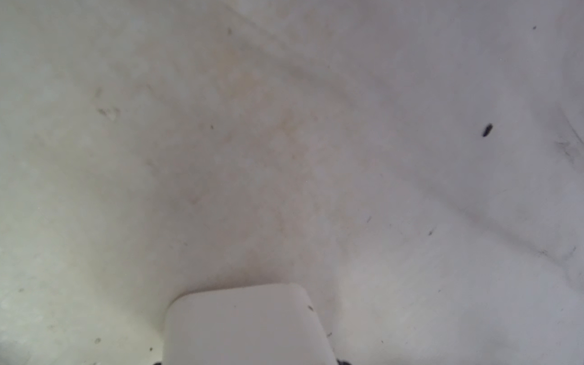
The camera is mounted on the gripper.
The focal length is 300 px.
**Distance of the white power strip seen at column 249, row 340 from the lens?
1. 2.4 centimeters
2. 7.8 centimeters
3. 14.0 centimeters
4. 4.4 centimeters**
2

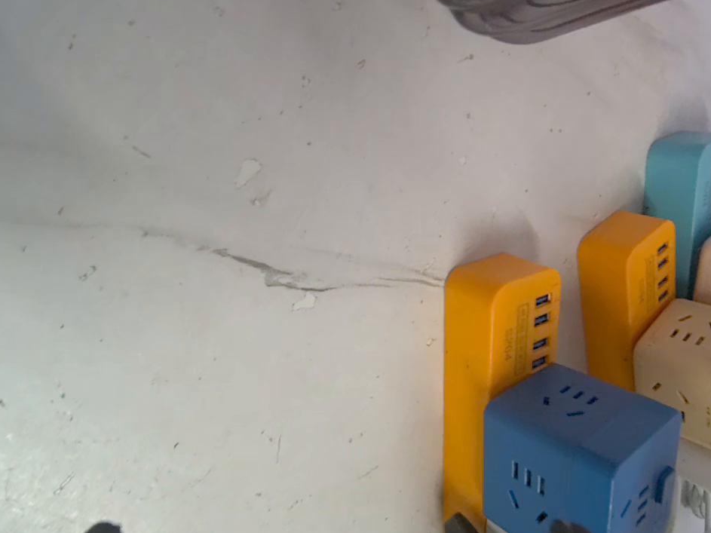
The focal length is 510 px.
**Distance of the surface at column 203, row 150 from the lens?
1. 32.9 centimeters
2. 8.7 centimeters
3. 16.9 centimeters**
3

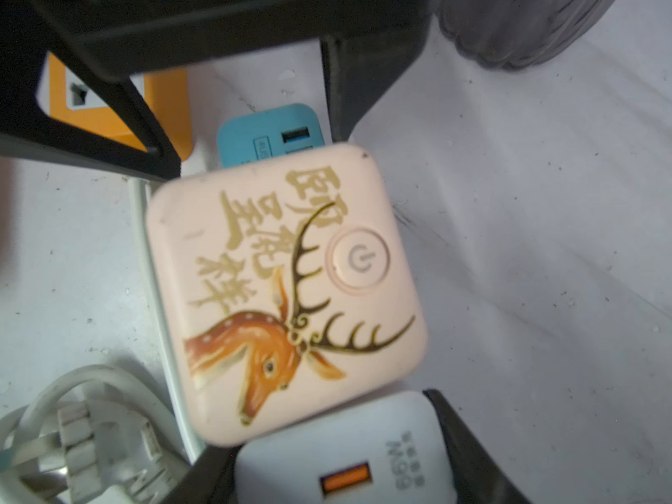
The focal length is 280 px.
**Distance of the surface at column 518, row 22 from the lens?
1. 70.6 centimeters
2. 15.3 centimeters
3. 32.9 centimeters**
2

